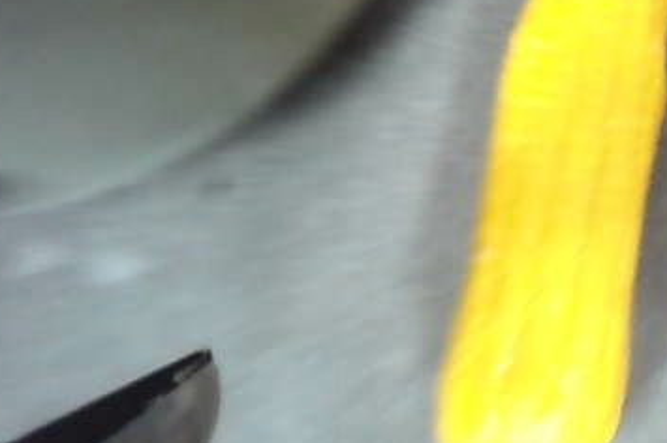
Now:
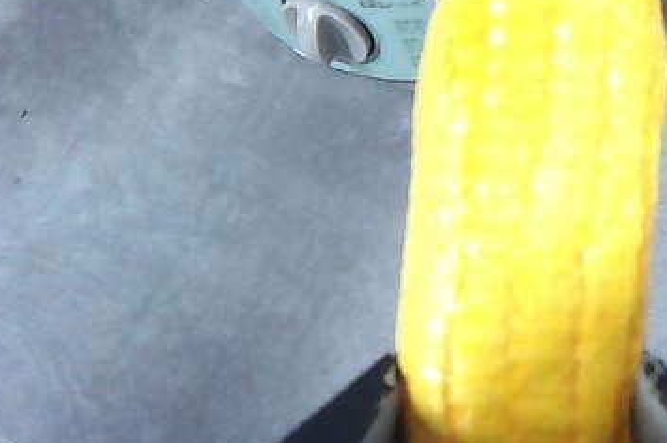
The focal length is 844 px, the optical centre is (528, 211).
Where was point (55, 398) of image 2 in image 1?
out of view
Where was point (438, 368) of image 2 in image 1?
moved
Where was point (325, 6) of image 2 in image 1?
out of view
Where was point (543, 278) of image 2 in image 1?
moved
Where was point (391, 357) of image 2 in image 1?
moved
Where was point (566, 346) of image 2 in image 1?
moved
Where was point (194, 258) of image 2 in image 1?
out of view
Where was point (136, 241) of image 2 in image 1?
out of view
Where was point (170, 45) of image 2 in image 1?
out of view
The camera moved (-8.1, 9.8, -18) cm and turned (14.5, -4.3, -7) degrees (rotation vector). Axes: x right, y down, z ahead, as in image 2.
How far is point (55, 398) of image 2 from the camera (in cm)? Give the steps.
Same point in image 1: out of view, so can't triangulate
Depth by eye ≈ 40.7 cm
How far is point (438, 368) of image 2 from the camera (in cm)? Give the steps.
Same point in image 1: it moved, so can't triangulate
Depth by eye ≈ 11.3 cm
